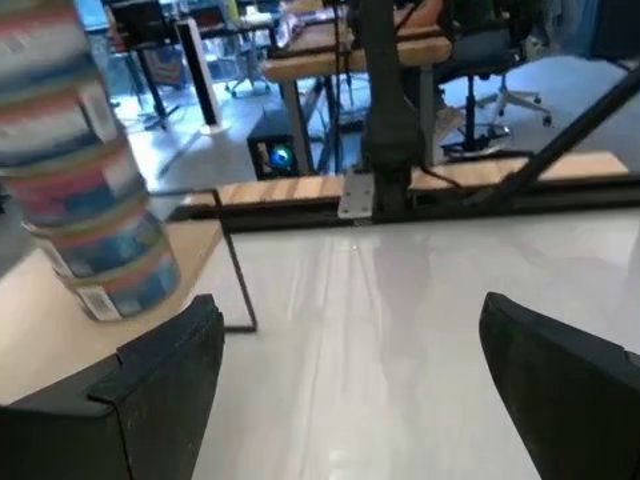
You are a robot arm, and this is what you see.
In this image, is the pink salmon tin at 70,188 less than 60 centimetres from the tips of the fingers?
yes
